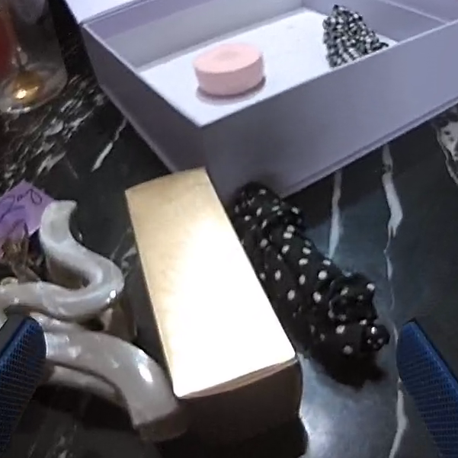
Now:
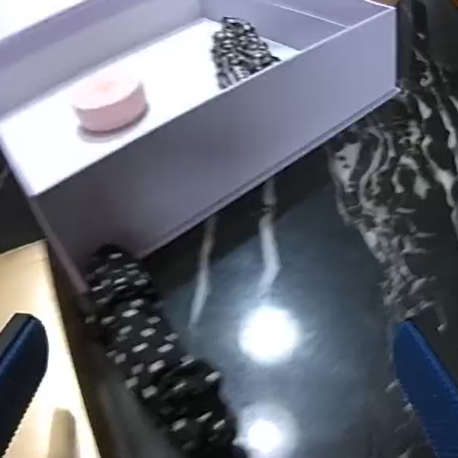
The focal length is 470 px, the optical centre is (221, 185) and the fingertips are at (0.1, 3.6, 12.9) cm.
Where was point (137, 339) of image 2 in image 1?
[299, 255]
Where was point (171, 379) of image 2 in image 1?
[336, 286]
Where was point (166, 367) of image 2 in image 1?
[330, 277]
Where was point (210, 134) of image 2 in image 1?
[331, 102]
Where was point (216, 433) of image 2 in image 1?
[372, 338]
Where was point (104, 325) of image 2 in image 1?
[261, 247]
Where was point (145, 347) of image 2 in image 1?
[307, 262]
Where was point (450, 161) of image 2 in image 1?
out of view
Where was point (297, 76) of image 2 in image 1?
[404, 60]
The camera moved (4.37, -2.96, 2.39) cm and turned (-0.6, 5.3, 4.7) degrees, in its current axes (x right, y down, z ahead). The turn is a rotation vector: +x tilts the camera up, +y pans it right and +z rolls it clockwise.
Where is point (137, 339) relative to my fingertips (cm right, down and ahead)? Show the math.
Match in image 1: (299, 255)
Lens distortion: small
Corrected for the turn = (299, 255) rotated by (0.6, -5.3, -4.7) degrees = (260, 244)
Shift in x = 260 - 137 = 123 px
Pixels from centre = 260 - 221 = 39 px
Depth = (focal length * move right - pixels from centre * move ahead) / shift = (470 * 4.37 - 39 * 2.39) / 123 = (2053.9 - 93.21) / 123 = 1960.69 / 123 = 15.9 cm
Right of the camera ≈ -3.0 cm
Down from the camera ≈ 5.5 cm
From the fingertips = (right, down, depth) - fingertips = (-3.0, 5.5, 15.9) - (0.1, 3.6, 12.9) = (-3.1, 1.9, 3.0) cm
Between the fingers? no
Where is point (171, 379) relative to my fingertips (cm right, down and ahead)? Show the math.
Match in image 1: (336, 286)
Lens distortion: large, but it mostly cancels out here
Corrected for the turn = (336, 286) rotated by (0.6, -5.3, -4.7) degrees = (298, 271)
Shift in x = 298 - 171 = 127 px
Pixels from centre = 298 - 221 = 77 px
Depth = (focal length * move right - pixels from centre * move ahead) / shift = (470 * 4.37 - 77 * 2.39) / 127 = (2053.9 - 184.03) / 127 = 1869.87 / 127 = 14.7 cm
Right of the camera ≈ -1.7 cm
Down from the camera ≈ 6.5 cm
From the fingertips = (right, down, depth) - fingertips = (-1.7, 6.5, 14.7) - (0.1, 3.6, 12.9) = (-1.8, 2.9, 1.8) cm
Between the fingers? no
